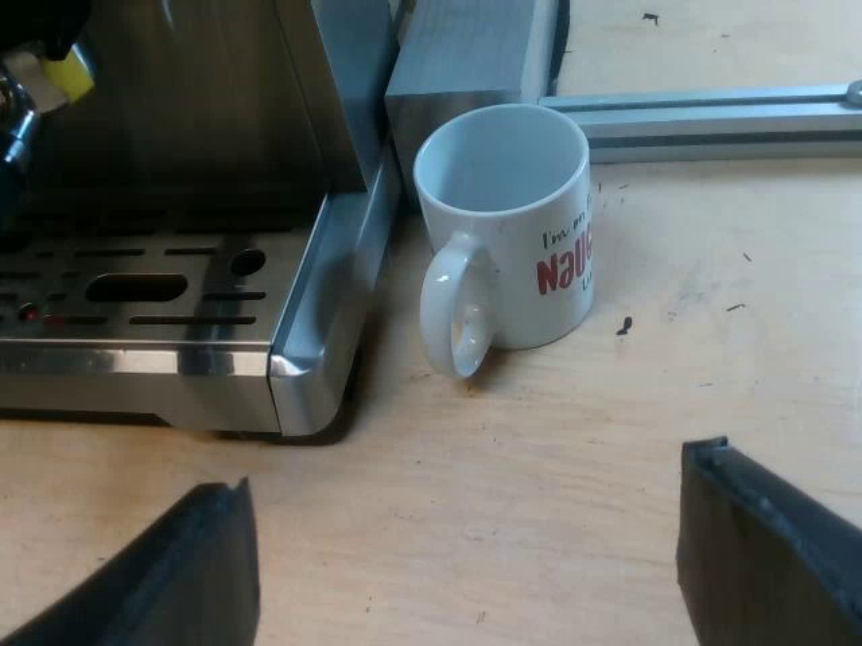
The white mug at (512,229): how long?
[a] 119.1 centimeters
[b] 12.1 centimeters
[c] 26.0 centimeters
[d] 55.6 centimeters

[b]

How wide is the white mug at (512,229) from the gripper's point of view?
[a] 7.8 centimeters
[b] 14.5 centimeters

[a]

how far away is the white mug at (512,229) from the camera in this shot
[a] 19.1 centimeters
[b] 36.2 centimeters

[b]

